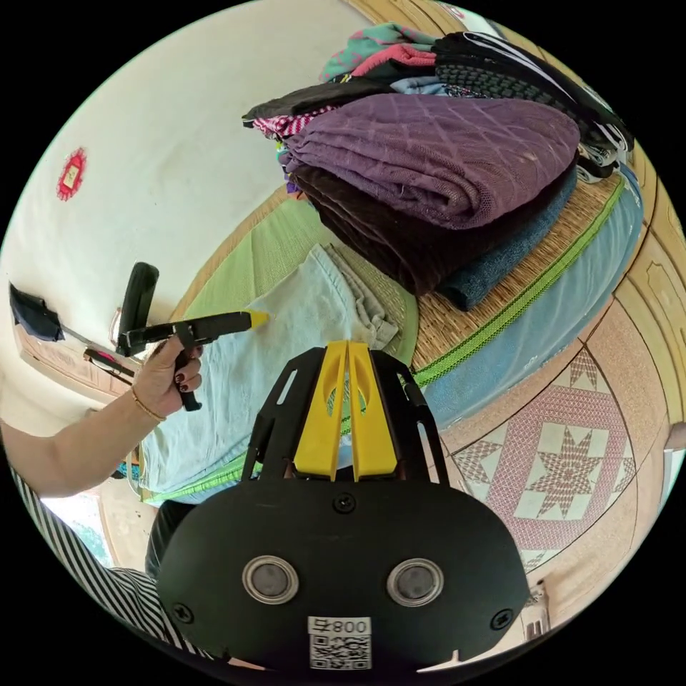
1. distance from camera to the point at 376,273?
~0.249 metres
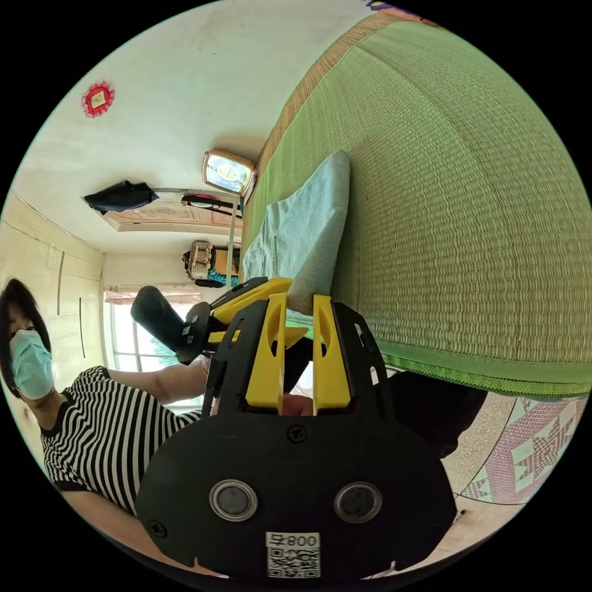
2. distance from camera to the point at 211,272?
~2.195 metres
